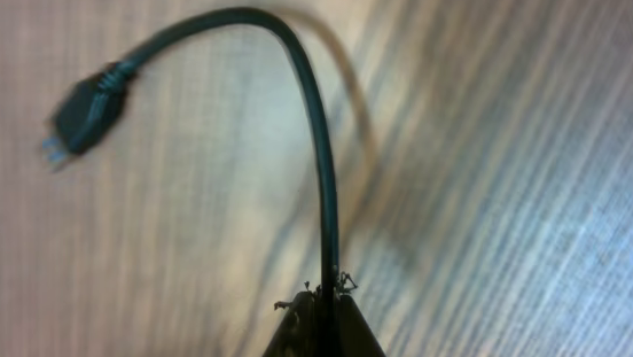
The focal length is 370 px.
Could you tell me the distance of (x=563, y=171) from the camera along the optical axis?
0.362ft

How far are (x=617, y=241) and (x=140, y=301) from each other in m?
0.178

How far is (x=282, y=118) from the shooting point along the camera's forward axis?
123mm

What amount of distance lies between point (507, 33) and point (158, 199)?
13.0 centimetres

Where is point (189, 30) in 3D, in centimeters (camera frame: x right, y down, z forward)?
(-4.1, -4.8, 12.1)

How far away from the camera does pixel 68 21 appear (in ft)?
0.421

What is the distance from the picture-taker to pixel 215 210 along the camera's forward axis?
13.8 centimetres

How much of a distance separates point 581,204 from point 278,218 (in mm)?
99

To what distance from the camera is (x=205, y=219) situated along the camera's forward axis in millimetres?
140

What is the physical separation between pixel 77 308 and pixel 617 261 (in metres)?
0.210

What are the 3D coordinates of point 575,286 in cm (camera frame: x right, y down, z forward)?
(8.6, 3.6, 12.0)

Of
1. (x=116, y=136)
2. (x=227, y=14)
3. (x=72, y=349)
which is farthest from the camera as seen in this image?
(x=72, y=349)

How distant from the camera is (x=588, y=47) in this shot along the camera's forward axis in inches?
3.93

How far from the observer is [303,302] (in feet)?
0.276

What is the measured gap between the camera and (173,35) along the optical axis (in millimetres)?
122

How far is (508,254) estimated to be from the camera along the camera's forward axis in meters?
0.121

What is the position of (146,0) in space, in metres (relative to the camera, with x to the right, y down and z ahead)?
(-0.055, -0.057, 0.121)

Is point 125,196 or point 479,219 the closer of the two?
point 479,219

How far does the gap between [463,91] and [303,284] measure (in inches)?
3.45

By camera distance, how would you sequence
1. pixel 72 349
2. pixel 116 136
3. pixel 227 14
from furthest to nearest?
pixel 72 349 → pixel 116 136 → pixel 227 14

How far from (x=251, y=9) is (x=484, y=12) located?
0.069 m

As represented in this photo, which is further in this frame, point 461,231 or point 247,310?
point 247,310

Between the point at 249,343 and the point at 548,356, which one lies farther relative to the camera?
the point at 249,343
